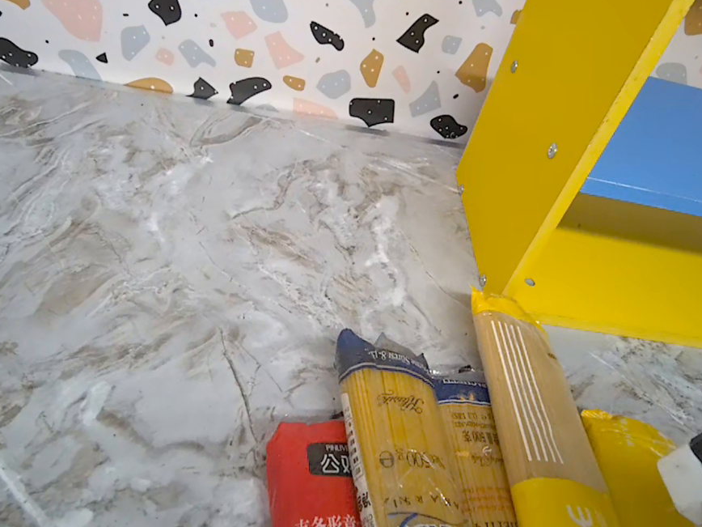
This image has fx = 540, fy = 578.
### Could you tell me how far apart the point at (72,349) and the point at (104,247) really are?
0.094 m

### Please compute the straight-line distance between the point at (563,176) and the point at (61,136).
0.442 m

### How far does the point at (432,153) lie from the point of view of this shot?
0.643 m

